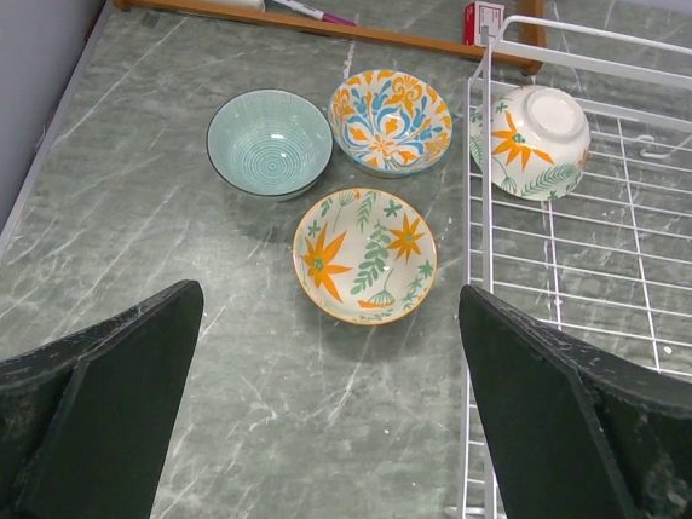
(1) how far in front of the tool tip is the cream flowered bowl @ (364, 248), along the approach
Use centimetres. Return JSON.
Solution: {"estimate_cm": 19}
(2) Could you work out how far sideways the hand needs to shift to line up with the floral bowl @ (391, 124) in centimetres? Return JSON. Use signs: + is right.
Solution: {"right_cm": 6}
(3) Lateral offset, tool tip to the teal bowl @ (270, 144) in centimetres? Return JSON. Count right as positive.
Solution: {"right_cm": -6}
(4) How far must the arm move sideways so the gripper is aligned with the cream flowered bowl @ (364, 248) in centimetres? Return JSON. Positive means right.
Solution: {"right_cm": 3}
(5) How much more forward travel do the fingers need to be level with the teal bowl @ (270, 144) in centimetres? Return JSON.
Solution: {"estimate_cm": 27}
